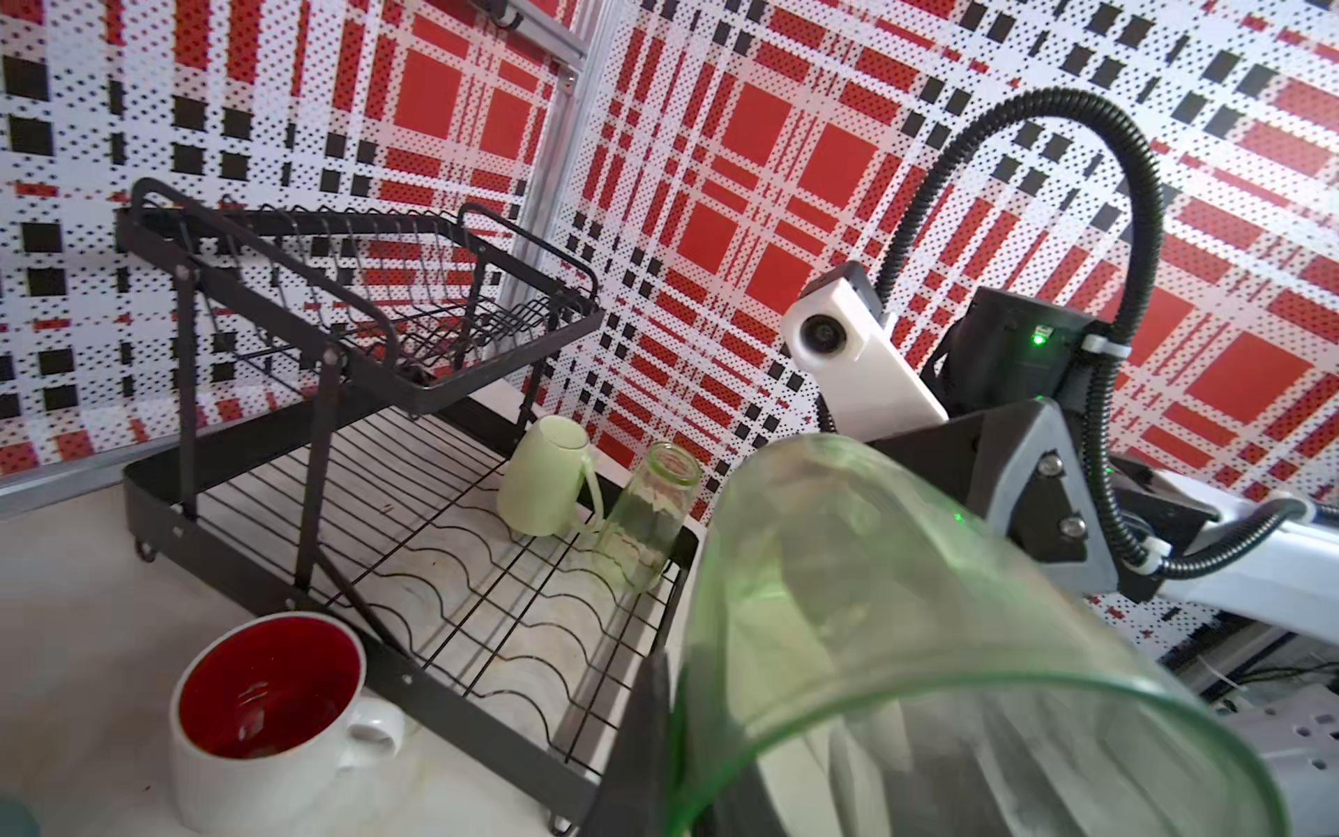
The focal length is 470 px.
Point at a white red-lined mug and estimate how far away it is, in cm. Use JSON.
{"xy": [276, 719], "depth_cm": 30.3}
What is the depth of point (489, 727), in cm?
31.0
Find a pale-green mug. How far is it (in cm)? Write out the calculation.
Pixel: (551, 463)
Endpoints: (542, 418), (552, 534)
Apparent size = √((552 − 542)² + (534 − 418)²) = 116 px
Actual size ≈ 12.5 cm
Depth = focal length × actual size ÷ apparent size = 470 × 12.5 ÷ 116 = 50.6 cm
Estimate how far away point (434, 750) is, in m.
0.343
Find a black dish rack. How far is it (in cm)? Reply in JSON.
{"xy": [420, 579], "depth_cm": 43.0}
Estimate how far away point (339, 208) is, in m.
0.497
